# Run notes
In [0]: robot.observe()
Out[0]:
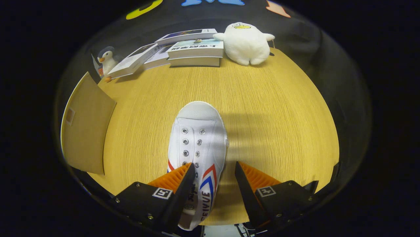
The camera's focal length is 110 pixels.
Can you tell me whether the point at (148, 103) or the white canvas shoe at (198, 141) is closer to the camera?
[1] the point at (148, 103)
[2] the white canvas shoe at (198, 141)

2

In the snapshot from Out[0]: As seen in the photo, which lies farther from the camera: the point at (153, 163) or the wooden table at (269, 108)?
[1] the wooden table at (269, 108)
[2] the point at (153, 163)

1

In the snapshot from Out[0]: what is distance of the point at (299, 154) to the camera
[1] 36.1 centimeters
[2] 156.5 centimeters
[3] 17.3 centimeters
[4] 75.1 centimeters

3

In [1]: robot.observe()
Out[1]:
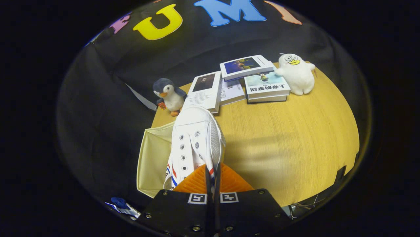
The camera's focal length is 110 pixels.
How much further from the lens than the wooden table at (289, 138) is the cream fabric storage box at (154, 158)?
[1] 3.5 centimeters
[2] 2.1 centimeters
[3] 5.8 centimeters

3

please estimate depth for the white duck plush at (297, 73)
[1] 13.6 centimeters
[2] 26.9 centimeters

2

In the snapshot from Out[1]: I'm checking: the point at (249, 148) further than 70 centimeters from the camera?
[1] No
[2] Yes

1

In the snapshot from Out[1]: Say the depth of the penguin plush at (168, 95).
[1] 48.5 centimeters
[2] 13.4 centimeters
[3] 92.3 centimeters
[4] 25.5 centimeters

1

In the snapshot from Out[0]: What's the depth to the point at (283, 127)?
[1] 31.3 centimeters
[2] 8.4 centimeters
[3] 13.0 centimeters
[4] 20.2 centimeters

4

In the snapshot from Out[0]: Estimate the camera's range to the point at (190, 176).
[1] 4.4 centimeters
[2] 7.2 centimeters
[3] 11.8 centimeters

3

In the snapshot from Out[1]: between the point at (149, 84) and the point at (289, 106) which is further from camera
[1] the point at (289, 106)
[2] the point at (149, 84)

2

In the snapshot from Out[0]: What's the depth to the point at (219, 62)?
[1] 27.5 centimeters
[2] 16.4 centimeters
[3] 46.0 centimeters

1

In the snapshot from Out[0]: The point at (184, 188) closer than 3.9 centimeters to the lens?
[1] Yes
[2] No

2

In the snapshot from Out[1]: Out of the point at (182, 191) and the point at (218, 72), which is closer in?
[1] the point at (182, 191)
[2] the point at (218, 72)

1

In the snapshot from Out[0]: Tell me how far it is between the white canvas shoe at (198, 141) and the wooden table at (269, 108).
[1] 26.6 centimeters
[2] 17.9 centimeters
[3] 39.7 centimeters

2

